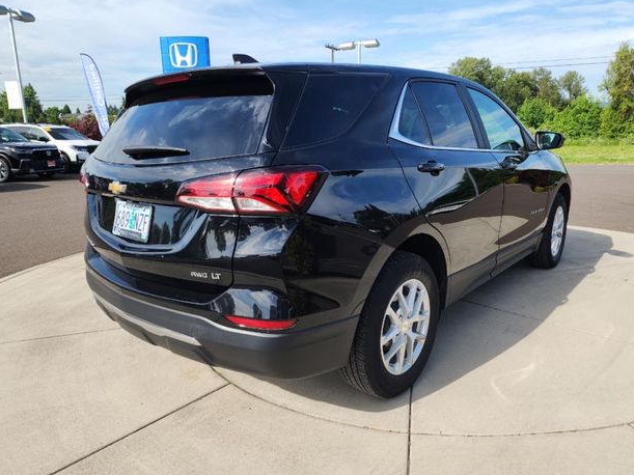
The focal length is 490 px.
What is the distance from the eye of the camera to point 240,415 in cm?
252

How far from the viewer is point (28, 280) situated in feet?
15.8

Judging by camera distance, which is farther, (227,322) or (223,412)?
(223,412)

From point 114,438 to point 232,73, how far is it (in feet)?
5.98

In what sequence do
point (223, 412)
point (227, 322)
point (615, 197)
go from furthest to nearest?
point (615, 197), point (223, 412), point (227, 322)

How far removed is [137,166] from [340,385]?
160 centimetres

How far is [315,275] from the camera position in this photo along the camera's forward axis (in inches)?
79.3

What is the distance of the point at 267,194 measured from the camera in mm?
1924

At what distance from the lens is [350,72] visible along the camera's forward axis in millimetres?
2468

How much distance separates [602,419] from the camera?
243 centimetres

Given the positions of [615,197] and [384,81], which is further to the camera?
[615,197]

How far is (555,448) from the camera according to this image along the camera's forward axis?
7.30ft

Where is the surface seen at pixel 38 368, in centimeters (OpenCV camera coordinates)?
(-172, 81, 302)

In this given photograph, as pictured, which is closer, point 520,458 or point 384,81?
point 520,458

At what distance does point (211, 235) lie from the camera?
2.02 metres

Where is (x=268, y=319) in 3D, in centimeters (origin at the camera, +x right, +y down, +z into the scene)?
(-20, 33, 197)

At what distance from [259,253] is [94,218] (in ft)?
4.35

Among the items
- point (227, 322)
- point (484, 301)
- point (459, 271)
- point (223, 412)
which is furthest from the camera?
point (484, 301)

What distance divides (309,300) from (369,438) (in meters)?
0.81

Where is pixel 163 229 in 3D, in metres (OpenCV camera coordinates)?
(-0.69, -0.04, 2.19)

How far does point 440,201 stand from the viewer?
2.73 meters

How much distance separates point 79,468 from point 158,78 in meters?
1.90

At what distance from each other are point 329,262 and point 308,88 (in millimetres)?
803
